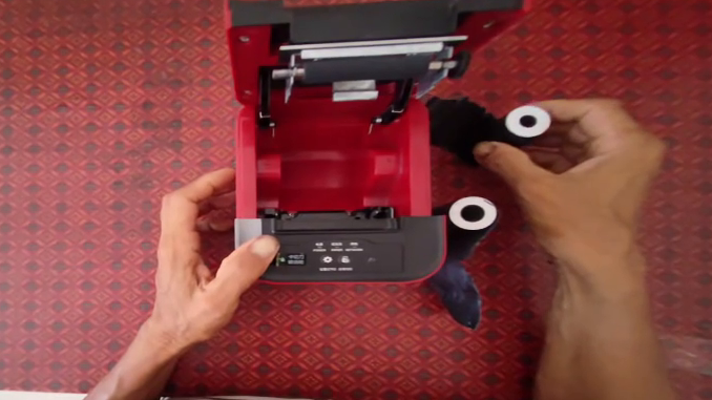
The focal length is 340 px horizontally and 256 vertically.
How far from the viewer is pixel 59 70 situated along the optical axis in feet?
0.942

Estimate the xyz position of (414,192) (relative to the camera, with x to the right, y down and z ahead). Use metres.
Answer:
(0.033, -0.004, 0.245)

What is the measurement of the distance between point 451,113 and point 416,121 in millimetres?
112

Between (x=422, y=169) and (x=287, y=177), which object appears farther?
(x=287, y=177)

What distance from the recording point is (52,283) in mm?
226

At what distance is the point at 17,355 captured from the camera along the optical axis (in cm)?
19.5

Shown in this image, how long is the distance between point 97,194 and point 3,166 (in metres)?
0.100

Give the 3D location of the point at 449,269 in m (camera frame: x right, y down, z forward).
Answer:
(0.069, 0.072, 0.295)

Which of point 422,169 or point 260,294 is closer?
point 422,169

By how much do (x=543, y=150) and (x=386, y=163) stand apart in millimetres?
160

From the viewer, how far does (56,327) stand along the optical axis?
0.708 feet

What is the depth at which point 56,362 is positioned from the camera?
0.671ft

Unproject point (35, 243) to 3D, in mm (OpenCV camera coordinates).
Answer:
(-285, 42, 233)

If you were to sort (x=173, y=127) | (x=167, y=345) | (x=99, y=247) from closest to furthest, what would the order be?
(x=167, y=345) → (x=99, y=247) → (x=173, y=127)

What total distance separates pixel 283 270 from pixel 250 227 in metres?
0.039

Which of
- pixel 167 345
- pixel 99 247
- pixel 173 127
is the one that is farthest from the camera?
pixel 173 127

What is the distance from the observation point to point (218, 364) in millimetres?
248

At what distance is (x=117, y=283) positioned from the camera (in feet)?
0.802

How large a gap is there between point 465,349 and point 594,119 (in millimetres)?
239

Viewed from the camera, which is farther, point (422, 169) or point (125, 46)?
point (125, 46)

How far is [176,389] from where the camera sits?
229 mm

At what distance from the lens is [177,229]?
7.49 inches

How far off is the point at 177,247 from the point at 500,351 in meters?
0.303
